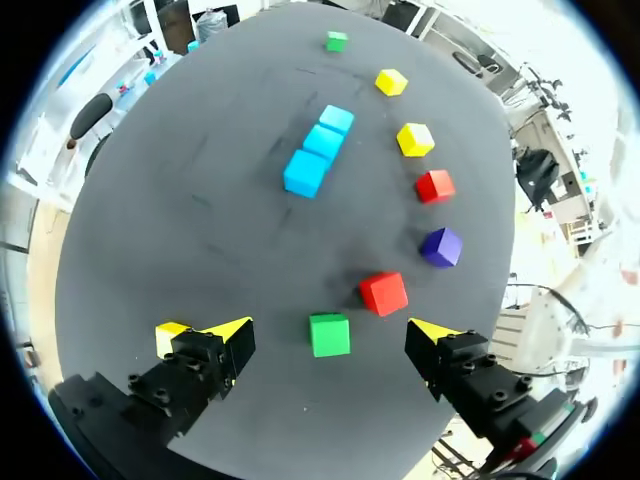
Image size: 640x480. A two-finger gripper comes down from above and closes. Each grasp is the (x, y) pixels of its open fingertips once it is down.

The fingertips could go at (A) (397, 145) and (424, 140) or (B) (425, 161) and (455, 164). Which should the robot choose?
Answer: A

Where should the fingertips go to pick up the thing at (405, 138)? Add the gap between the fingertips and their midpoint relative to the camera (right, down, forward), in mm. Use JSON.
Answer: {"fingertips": [[396, 120], [412, 170]], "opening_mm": 76, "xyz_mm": [91, -124, 226]}

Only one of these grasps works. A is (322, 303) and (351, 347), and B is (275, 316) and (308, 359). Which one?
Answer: A

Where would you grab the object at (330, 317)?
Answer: [[297, 332], [354, 328]]

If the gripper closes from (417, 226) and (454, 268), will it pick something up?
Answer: Yes

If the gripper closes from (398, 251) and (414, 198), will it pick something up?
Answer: No

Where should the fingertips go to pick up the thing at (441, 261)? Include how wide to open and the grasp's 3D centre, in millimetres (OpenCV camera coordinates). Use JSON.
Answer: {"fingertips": [[429, 277], [441, 223]], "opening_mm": 65, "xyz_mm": [118, 5, 211]}

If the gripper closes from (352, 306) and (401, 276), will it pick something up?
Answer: Yes

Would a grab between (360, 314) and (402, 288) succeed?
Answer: Yes

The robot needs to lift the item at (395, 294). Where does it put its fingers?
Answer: [[347, 306], [408, 286]]

